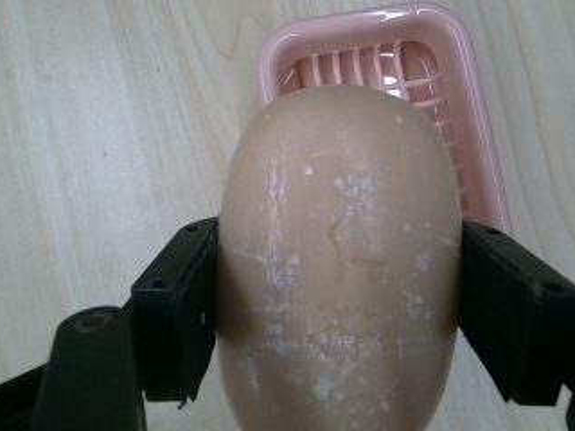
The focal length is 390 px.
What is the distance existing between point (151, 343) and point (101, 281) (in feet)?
0.412

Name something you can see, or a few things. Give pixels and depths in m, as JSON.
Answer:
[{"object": "tan oval soap", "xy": [340, 261], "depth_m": 0.072}]

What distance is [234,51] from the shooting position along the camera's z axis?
7.16 inches

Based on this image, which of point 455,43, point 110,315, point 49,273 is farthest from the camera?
point 49,273

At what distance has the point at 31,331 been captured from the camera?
176 mm

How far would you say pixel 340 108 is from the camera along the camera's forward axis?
0.078 meters

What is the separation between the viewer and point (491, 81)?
181 mm

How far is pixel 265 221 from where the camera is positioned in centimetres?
7.5

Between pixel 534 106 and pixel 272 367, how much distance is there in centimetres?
17.9

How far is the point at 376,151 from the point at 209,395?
14.7 cm

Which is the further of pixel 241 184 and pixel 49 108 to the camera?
pixel 49 108

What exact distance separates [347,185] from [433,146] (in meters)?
0.023

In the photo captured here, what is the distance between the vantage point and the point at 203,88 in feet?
0.594

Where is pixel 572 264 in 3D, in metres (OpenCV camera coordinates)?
(0.133, 0.023, 0.178)

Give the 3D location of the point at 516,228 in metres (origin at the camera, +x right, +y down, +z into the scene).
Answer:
(0.107, 0.006, 0.179)

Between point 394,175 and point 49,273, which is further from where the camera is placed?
point 49,273

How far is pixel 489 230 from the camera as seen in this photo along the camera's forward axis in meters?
0.085

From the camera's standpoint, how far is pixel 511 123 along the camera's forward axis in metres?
0.181
